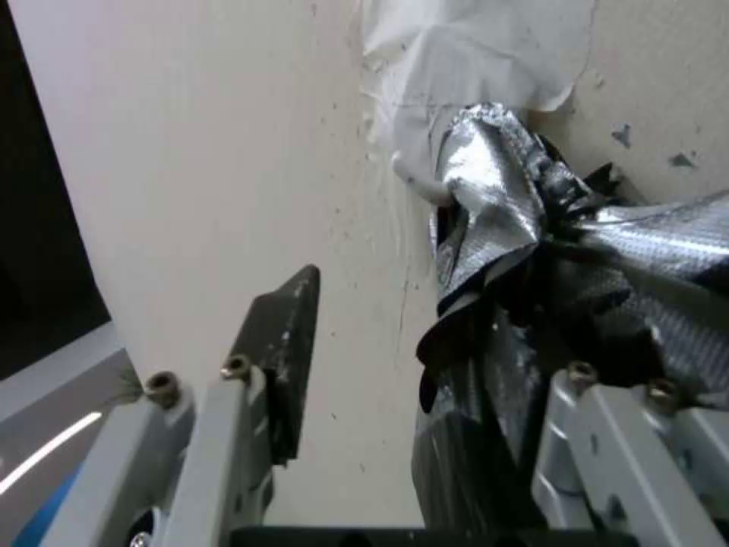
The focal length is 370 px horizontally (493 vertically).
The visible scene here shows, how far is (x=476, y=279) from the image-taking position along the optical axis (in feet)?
0.367
